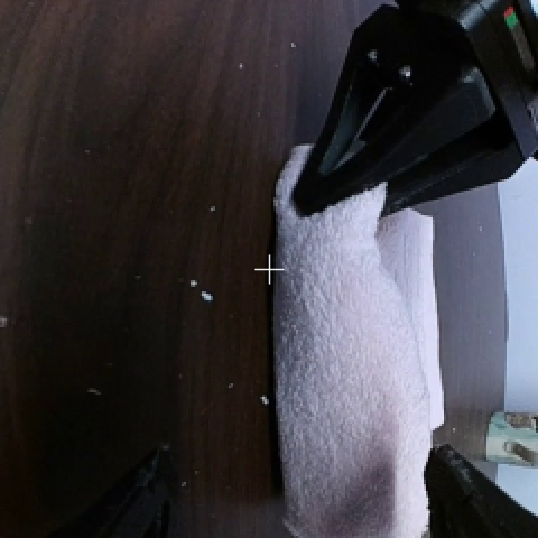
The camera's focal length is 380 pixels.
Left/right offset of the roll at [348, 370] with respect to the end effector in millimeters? right 15
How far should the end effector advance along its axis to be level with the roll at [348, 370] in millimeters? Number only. 35
